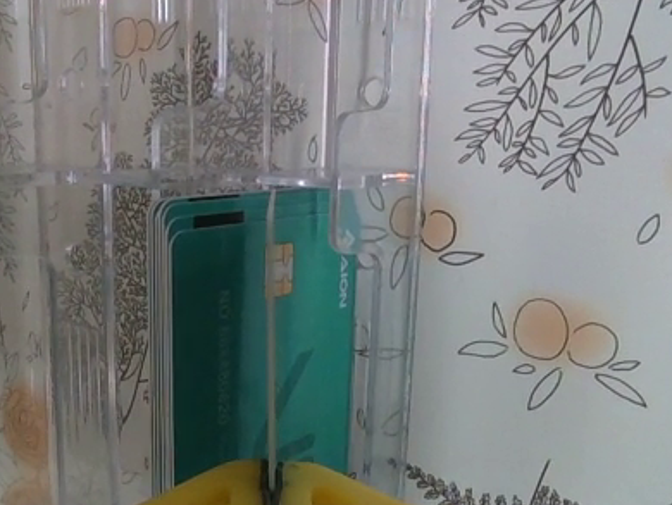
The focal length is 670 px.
<question>Can you measure the spot at pixel (354, 76) to the spot at pixel (459, 402)? (in inches) Tell me briefly.</question>
<answer>It comes to 3.0 inches.</answer>
<question>The spot at pixel (228, 412) nearer to the lens than the spot at pixel (459, 402)? Return a boolean.</question>
<answer>true</answer>
<question>Report the depth value at the spot at pixel (354, 76). (in inches) Tell me briefly.</question>
<answer>6.1 inches, roughly.</answer>
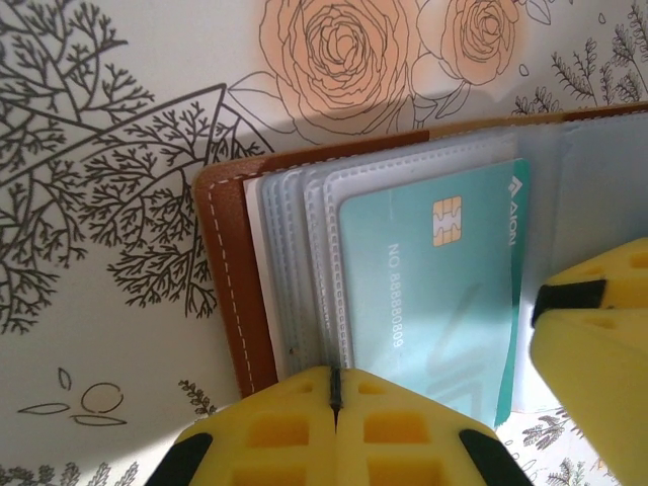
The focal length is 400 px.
<question>Can you measure the spot at pixel (133, 433) to the spot at pixel (446, 166)? (in inches) Tell me briefly.</question>
<answer>It comes to 3.6 inches.</answer>
<question>The spot at pixel (522, 63) nearer to the lens than the spot at pixel (446, 166)? Return a boolean.</question>
<answer>false</answer>
<question>Report the depth value at the spot at pixel (423, 325). (in inches) Tell me briefly.</question>
<answer>3.8 inches, roughly.</answer>
